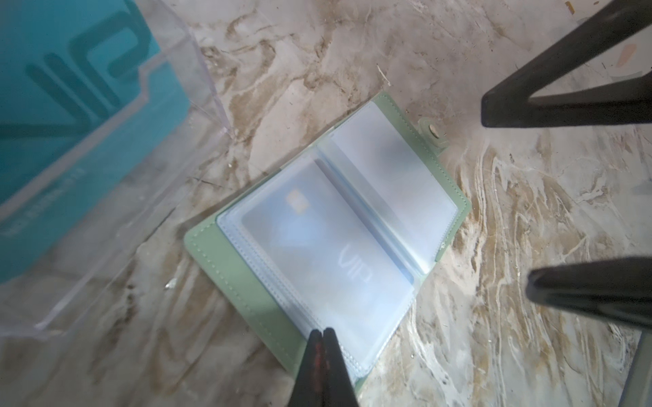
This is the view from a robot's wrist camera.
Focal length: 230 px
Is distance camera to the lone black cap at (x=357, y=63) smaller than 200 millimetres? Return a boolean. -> No lone black cap visible.
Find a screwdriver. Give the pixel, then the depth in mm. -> Not in frame.
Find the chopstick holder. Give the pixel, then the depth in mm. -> Chopstick holder not found.
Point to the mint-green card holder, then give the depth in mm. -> (x=225, y=253), 101 millimetres
